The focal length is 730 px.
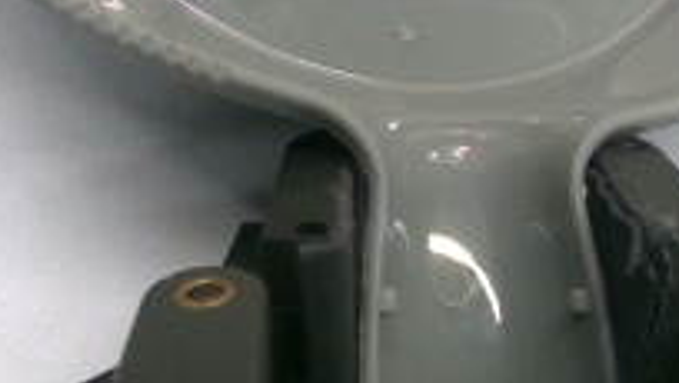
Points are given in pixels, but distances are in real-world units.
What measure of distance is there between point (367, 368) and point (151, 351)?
0.087 ft

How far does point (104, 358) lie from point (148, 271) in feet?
0.045

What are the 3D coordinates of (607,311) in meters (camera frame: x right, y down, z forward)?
(0.033, 0.015, 0.086)

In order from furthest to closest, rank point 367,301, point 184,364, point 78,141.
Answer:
point 78,141, point 367,301, point 184,364

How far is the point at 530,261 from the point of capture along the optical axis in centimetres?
9.0

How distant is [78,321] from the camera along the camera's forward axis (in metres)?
0.106

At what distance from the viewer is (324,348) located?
80mm

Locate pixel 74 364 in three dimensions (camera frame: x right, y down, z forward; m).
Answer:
(-0.037, 0.024, 0.104)

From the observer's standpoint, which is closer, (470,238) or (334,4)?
(470,238)

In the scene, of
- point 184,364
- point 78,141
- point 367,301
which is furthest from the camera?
point 78,141

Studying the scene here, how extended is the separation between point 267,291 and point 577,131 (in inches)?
1.93

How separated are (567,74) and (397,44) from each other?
0.029 m

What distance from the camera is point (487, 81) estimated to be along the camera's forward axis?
120 mm

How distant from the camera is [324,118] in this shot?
0.094 meters

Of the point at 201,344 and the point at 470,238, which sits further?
the point at 470,238

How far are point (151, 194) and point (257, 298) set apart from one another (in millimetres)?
45

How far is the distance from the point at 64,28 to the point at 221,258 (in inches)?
1.82

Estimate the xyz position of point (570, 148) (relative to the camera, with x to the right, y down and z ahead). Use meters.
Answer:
(0.031, -0.006, 0.096)

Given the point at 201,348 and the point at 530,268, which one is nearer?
the point at 201,348

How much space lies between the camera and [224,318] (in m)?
0.073

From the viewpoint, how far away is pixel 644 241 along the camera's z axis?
79mm

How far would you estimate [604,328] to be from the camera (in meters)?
0.085

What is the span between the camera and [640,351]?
7.8 centimetres
